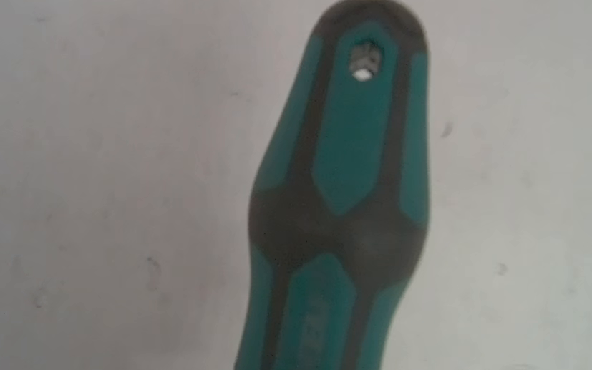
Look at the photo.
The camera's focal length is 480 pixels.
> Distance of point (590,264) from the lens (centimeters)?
Approximately 18.5 cm
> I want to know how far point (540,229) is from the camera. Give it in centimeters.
Approximately 17.8 cm
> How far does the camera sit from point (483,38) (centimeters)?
Approximately 17.5 cm
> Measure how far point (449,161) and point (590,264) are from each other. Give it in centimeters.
Approximately 6.5 cm
